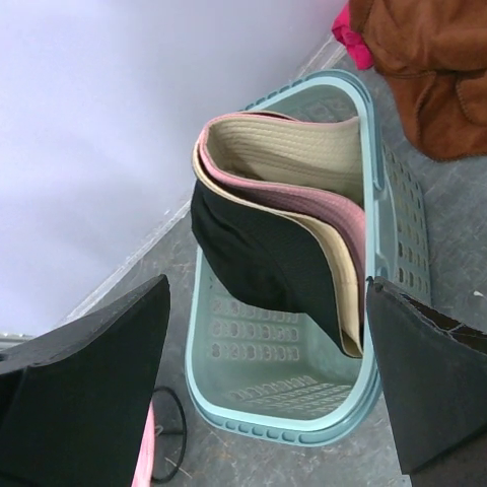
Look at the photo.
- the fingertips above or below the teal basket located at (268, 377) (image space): Above.
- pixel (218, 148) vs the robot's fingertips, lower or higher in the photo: Higher.
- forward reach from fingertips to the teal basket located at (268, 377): 7.0 cm.
